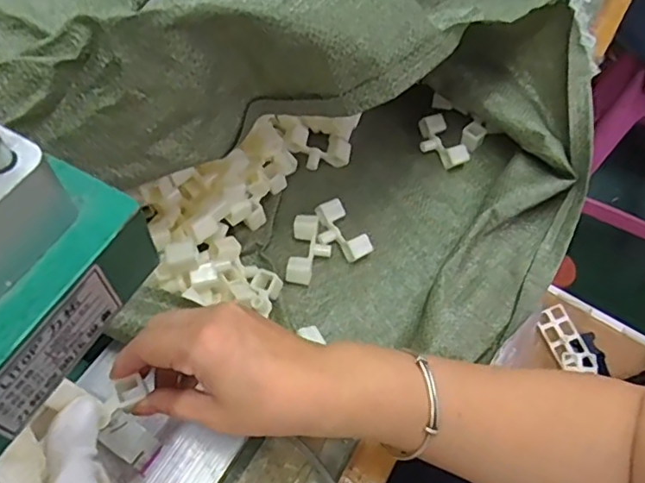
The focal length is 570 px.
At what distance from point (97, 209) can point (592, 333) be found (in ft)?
2.836

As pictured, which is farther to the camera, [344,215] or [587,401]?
[344,215]

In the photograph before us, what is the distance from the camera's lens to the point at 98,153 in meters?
0.347

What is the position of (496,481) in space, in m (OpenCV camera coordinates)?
(0.105, 0.145, 0.342)

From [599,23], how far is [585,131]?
0.259 m

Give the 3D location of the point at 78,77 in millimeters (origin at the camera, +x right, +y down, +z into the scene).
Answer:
(-139, -94, 324)

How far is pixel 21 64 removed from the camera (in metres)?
0.318

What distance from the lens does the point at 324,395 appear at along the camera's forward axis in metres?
0.309

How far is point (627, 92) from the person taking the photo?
3.621ft

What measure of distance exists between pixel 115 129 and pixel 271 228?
200mm

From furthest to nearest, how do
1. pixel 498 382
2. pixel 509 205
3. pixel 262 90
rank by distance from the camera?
pixel 509 205 > pixel 262 90 > pixel 498 382

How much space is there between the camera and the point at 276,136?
50.6 cm

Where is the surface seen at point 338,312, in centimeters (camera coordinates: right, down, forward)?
(1.3, 6.0, 47.8)

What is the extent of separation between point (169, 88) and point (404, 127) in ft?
1.024

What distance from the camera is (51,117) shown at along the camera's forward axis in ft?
1.101

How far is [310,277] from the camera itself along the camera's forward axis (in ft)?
1.580

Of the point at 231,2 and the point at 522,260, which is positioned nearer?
the point at 231,2

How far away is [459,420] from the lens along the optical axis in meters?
0.325

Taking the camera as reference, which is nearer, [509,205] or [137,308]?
[137,308]

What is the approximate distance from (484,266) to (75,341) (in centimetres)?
37.0

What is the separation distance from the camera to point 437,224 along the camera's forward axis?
528 mm

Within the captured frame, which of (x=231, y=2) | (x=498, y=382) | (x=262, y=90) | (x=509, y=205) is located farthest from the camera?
(x=509, y=205)

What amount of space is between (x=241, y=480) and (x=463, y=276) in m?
0.233
